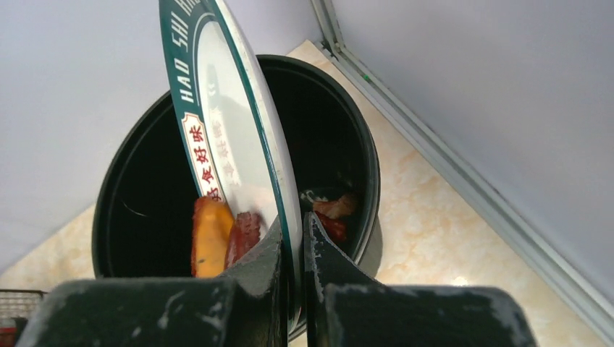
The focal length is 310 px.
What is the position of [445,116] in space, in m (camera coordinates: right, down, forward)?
(0.192, -0.083, 0.432)

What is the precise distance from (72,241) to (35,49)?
0.399 m

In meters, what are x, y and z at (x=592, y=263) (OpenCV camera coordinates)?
(0.312, 0.096, 0.338)

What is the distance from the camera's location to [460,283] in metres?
0.392

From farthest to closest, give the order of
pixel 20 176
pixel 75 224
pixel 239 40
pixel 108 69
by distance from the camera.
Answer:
pixel 75 224 > pixel 20 176 > pixel 108 69 > pixel 239 40

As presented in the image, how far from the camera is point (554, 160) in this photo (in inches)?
11.65

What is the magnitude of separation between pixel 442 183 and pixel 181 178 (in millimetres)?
345

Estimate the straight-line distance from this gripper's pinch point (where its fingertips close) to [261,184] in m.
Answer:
0.057

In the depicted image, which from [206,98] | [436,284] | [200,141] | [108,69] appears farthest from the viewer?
[108,69]

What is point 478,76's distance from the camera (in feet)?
1.043

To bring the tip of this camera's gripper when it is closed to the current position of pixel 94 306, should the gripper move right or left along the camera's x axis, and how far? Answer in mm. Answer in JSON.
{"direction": "left", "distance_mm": 18}

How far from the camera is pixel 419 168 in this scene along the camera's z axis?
0.464 m

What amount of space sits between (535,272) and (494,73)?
24.6cm

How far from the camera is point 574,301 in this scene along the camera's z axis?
13.77 inches

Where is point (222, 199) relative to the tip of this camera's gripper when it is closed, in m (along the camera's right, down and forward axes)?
(-0.064, -0.001, 0.103)

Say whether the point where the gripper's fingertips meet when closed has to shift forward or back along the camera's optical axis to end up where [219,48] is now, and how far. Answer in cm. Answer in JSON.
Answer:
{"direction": "forward", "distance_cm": 2.7}

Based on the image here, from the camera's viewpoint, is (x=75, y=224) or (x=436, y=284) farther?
(x=75, y=224)

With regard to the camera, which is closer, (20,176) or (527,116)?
(527,116)

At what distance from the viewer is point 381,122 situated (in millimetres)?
512

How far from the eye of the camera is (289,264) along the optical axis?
3.37 inches

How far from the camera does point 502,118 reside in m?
0.327

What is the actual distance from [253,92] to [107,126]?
57.7 cm

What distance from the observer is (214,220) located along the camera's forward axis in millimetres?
234

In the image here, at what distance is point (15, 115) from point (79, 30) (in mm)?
171

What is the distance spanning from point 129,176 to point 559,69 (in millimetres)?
365

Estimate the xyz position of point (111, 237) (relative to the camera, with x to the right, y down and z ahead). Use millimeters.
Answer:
(-166, 52, 263)
